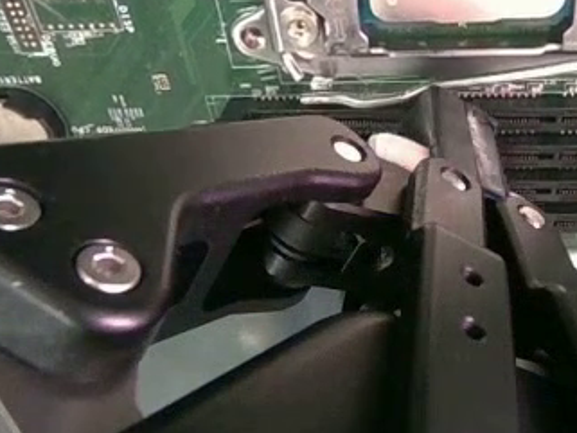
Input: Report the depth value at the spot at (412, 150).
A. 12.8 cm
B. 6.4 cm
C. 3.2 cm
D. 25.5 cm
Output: A
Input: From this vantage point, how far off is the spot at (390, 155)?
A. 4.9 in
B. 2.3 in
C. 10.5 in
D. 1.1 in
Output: A
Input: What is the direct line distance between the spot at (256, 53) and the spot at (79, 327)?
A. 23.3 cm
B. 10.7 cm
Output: B
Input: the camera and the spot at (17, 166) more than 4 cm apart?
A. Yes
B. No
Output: A
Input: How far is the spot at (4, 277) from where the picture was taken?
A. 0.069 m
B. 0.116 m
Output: A
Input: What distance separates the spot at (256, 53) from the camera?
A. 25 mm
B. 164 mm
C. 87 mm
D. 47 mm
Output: B
